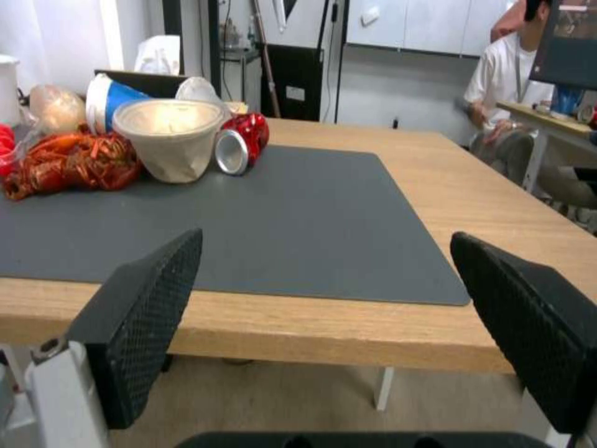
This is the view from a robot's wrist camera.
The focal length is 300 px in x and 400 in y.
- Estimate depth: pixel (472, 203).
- Somewhere near 43.2 cm.
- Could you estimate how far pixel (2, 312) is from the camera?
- I'd say 21.9 cm.
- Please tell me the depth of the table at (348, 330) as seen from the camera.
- About 22.9 cm from the camera.
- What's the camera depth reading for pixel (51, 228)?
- Approximately 31.1 cm.
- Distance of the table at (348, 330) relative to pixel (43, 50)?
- roughly 94.4 cm
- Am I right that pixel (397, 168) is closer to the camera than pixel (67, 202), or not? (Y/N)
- N
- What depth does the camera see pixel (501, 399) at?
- Looks like 113.1 cm.
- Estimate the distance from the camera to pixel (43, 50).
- Around 74.9 cm.
